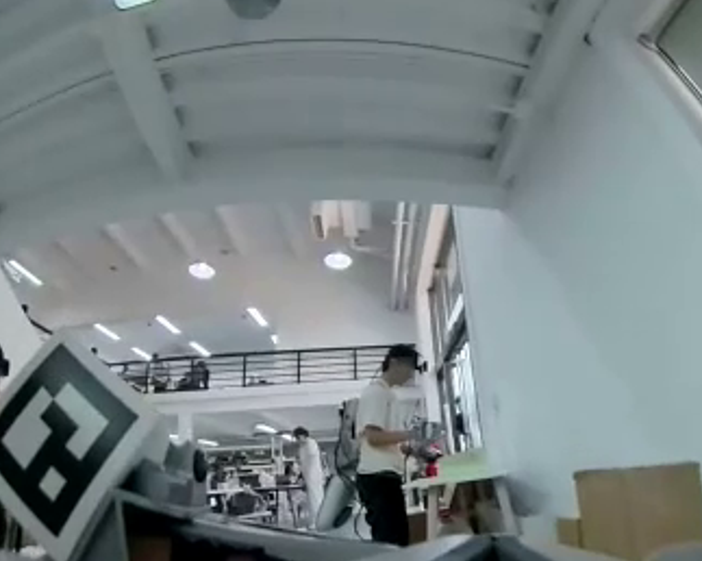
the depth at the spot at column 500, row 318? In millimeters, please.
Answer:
2054 millimeters.
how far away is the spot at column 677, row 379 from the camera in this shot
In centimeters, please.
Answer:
Estimated at 56.5 centimeters.
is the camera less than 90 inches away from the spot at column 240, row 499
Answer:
No
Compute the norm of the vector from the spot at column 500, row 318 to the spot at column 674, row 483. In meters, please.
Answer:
Approximately 1.616 meters.
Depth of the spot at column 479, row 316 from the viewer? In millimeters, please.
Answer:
It's about 2590 millimeters away.
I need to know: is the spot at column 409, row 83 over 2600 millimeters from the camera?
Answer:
No
